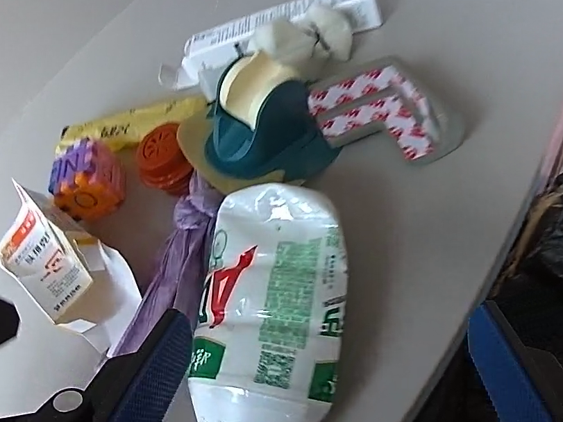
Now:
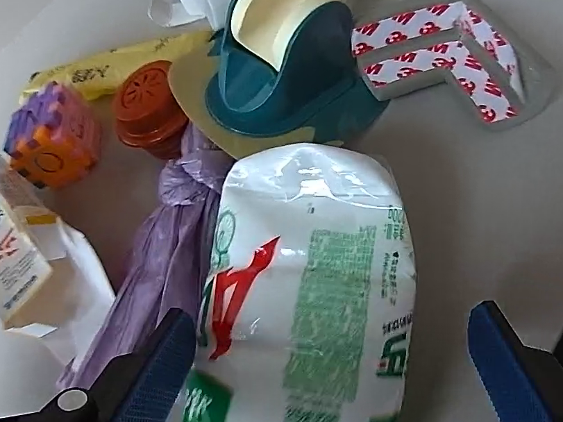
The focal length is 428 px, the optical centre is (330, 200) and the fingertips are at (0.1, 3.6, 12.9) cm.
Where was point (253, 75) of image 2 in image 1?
[237, 134]
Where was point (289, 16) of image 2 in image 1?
[259, 91]
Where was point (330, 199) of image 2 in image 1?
[290, 221]
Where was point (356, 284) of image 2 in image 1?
[307, 275]
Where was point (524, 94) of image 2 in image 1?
[439, 136]
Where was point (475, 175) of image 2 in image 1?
[402, 199]
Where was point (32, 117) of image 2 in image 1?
[71, 166]
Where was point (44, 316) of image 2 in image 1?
[86, 314]
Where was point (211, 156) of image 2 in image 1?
[209, 193]
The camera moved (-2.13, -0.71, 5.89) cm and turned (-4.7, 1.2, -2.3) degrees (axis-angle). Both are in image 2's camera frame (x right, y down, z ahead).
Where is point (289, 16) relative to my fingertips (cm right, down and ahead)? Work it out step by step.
In image 1: (259, 91)
Lens distortion: noticeable, but triangulation still works here
Corrected for the turn = (259, 91) rotated by (4.7, -1.2, 2.3) degrees = (253, 49)
Disparity in x = 253 - 289 = -36 px
Pixels from centre = 253 - 330 = -77 px
Depth = (focal length * move right - pixels from centre * move ahead) / disparity = (428 * (-2.13) - (-77) * 5.89) / (-36) = (-911.64 - (-453.53)) / (-36) = -458.11 / (-36) = 12.7 cm
Right of the camera ≈ -1.3 cm
Down from the camera ≈ -5.9 cm
Offset = (right, down, depth) - fingertips = (-1.3, -5.9, 12.7) - (0.1, 3.6, 12.9) = (-1.4, -9.5, -0.2) cm
If I closed now, would that point be between the fingertips? no
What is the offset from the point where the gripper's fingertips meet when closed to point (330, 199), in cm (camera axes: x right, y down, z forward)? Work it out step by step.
In image 1: (290, 221)
Lens distortion: small
Corrected for the turn = (290, 221) rotated by (4.7, -1.2, 2.3) degrees = (281, 184)
Disparity in x = 281 - 330 = -49 px
Pixels from centre = 281 - 330 = -49 px
Depth = (focal length * move right - pixels from centre * move ahead) / disparity = (428 * (-2.13) - (-49) * 5.89) / (-49) = (-911.64 - (-288.61)) / (-49) = -623.03 / (-49) = 12.7 cm
Right of the camera = (x - centre x) * depth / focal length = (330 - 330) * 12.7 / 428 = 0.0 cm
Down from the camera = (y - centre y) * depth / focal length = (199 - 200) * 12.7 / 428 = 0.0 cm
Offset = (right, down, depth) - fingertips = (0.0, 0.0, 12.7) - (0.1, 3.6, 12.9) = (-0.1, -3.6, -0.2) cm
If I closed now, would that point be between the fingertips? no
